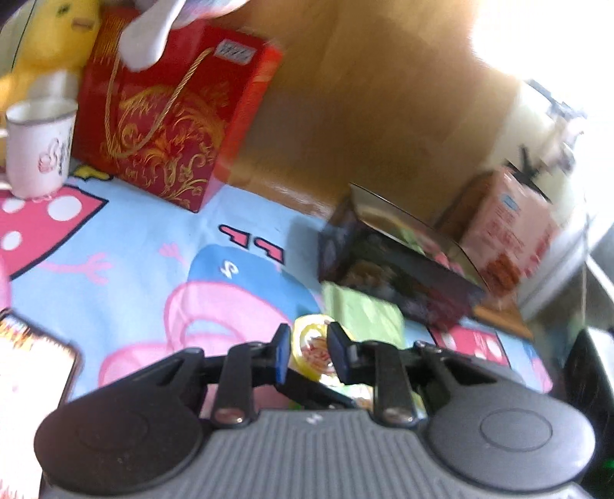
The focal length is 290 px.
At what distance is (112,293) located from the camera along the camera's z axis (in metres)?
0.17

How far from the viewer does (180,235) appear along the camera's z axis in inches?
9.94

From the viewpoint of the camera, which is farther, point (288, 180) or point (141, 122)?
point (288, 180)

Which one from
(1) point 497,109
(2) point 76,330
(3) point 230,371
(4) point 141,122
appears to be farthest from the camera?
(1) point 497,109

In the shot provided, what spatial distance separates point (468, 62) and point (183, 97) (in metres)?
0.38

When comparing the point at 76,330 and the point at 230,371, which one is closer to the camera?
the point at 230,371

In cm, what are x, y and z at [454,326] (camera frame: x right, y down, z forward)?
(18.7, 8.3, 33.9)

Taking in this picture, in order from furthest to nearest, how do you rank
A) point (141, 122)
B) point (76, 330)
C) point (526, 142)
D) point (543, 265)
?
point (543, 265) > point (526, 142) > point (141, 122) > point (76, 330)

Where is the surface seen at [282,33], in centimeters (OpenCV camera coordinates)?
(-4.0, -29.4, 27.6)

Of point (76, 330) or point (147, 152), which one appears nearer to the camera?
point (76, 330)

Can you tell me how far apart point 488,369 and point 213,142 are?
0.28 m

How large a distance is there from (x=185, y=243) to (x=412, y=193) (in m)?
0.36

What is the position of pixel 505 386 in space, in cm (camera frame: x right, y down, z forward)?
(5.3, 3.4, 6.1)

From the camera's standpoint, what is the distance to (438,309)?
319 mm

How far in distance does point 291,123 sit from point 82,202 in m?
0.28

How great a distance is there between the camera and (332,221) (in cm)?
35.6

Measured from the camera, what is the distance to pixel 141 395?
0.197ft

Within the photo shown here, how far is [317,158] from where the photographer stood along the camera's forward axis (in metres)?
0.40

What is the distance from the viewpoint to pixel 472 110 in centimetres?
33.9

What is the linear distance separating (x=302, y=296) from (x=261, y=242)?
0.08 meters

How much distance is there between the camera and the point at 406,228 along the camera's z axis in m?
0.40

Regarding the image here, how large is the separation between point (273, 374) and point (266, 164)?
35.1cm

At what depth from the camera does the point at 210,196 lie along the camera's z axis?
12.40 inches
